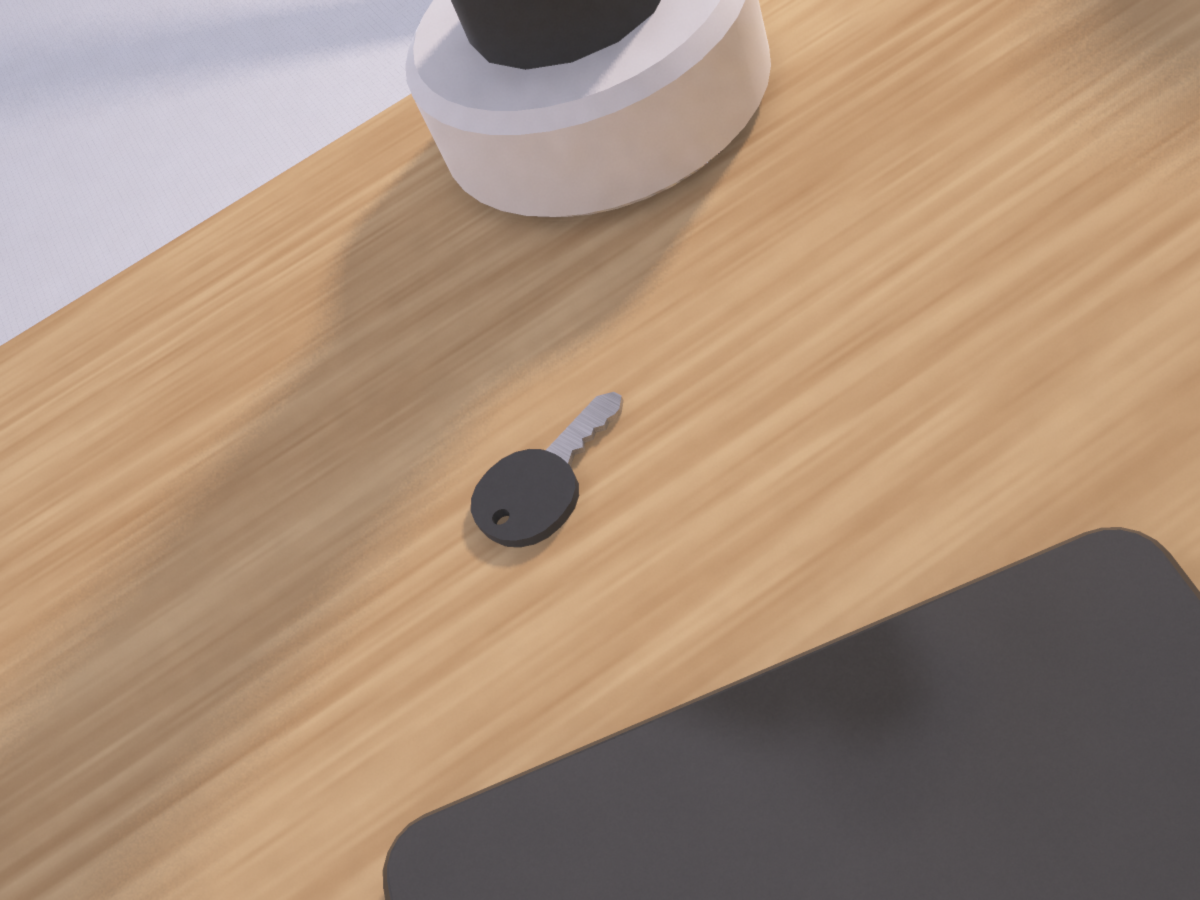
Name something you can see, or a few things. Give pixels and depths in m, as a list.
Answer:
- key (539, 481): 0.269 m

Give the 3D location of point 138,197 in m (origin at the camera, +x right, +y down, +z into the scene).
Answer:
(-0.756, -0.414, 2.030)

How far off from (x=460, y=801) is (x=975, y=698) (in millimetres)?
92

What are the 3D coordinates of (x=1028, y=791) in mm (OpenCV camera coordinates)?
(67, 54, 195)

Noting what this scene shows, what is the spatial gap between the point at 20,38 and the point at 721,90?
2634 millimetres

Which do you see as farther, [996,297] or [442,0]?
[442,0]

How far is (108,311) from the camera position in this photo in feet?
1.177

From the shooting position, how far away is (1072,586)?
8.37 inches

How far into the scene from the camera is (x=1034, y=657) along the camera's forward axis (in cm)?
20.7

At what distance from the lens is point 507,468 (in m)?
0.274

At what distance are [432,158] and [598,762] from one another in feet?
0.661

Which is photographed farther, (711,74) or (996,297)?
(711,74)

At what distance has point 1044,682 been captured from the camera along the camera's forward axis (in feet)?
0.670

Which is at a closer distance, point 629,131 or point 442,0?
point 629,131

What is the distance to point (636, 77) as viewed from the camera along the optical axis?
0.292m

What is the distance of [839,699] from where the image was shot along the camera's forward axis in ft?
0.698

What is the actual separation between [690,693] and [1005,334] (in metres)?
0.101

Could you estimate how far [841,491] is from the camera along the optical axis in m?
0.248
